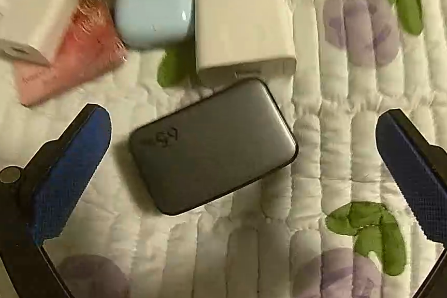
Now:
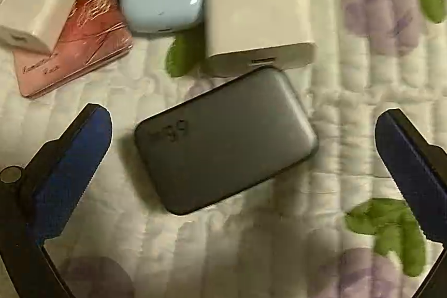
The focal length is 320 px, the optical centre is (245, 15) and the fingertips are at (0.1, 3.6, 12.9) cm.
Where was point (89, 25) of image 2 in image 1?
[86, 39]
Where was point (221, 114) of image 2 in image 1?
[210, 122]
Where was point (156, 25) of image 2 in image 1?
[148, 39]
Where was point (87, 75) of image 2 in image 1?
[84, 86]
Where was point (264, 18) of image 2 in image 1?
[250, 32]
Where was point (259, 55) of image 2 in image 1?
[245, 67]
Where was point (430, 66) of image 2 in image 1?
[408, 76]
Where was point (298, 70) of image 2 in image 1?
[281, 81]
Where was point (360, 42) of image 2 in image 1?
[341, 54]
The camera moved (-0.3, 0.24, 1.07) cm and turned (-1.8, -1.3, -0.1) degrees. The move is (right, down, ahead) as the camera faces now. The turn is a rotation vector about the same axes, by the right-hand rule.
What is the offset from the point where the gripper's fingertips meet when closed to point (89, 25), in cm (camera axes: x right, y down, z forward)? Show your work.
Match in image 1: (86, 39)
Lens distortion: too large to triangulate
Depth ≈ 15.7 cm
Right of the camera ≈ -8.4 cm
Down from the camera ≈ 0.5 cm
From the fingertips = (right, down, depth) − fingertips = (-8.4, 0.5, 15.7) − (0.1, 3.6, 12.9) = (-8.5, -3.1, 2.8) cm
Between the fingers? no
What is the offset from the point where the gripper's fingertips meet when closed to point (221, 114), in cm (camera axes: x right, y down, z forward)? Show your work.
Match in image 1: (210, 122)
Lens distortion: small
Corrected for the turn = (210, 122) rotated by (1.8, 1.3, 0.1) degrees = (217, 111)
Shift in x = 217 − 221 = -4 px, too small to triangulate
Depth ≈ 11.9 cm
Right of the camera = (x − centre x) × depth / focal length = (221 − 245) × 11.9 / 320 = -0.9 cm
Down from the camera = (y − centre y) × depth / focal length = (114 − 15) × 11.9 / 320 = 3.7 cm
From the fingertips = (right, down, depth) − fingertips = (-0.9, 3.7, 11.9) − (0.1, 3.6, 12.9) = (-1.0, 0.1, -1.0) cm
Between the fingers? yes
